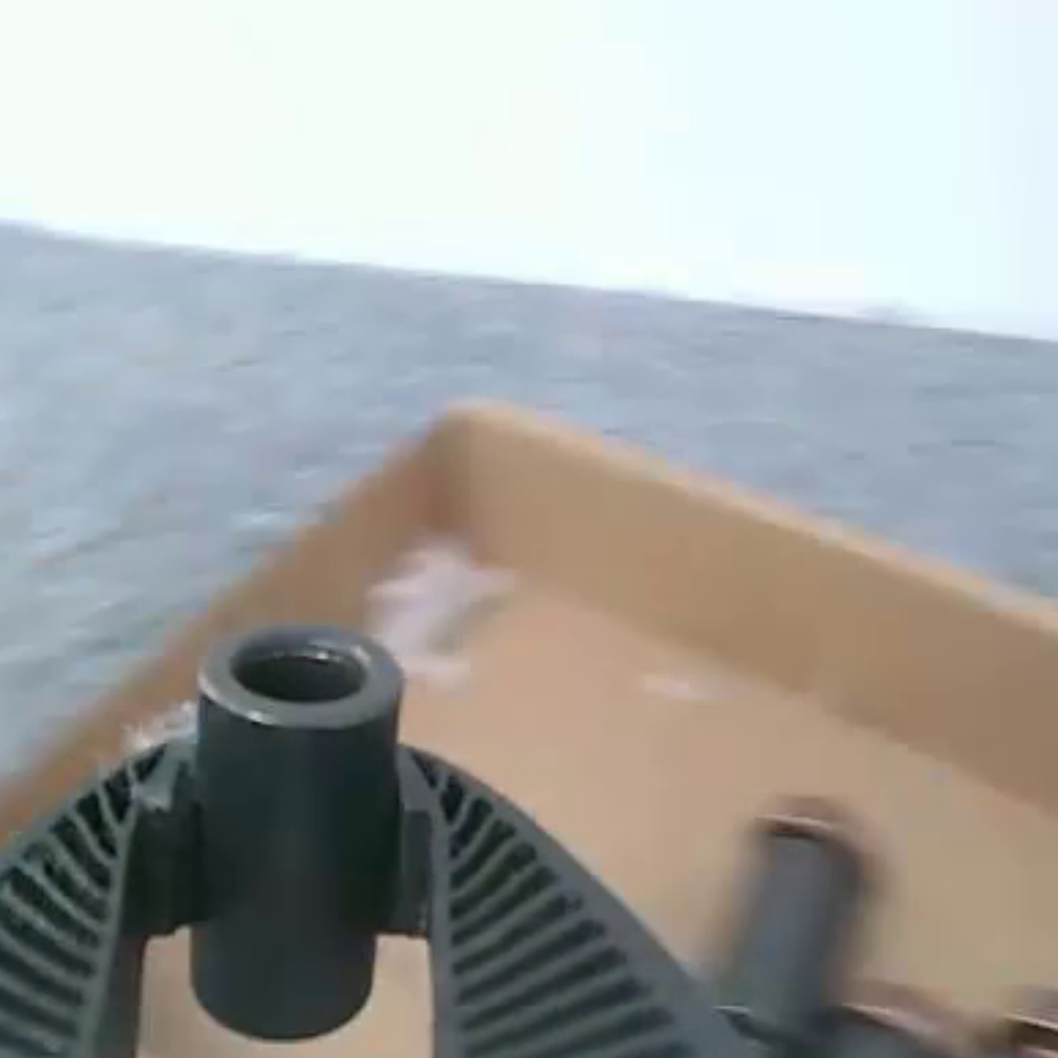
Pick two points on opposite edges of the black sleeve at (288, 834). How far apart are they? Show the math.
Physical size ≈ 1.8 cm
Opposite edges: (196, 832), (396, 837)
Size in the image = √((396 − 196)² + (837 − 832)²) = 200 px
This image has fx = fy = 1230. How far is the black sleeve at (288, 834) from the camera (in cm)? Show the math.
Distance from the camera = focal length × physical size ÷ size in the image = 1230 × 1.8 ÷ 200 = 11.1 cm
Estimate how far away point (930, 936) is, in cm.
20.5
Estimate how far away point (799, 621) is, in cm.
23.6
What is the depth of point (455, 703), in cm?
24.9
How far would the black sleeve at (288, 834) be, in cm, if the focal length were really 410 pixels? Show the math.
Distance from the camera = focal length × physical size ÷ size in the image = 410 × 1.8 ÷ 200 = 3.7 cm
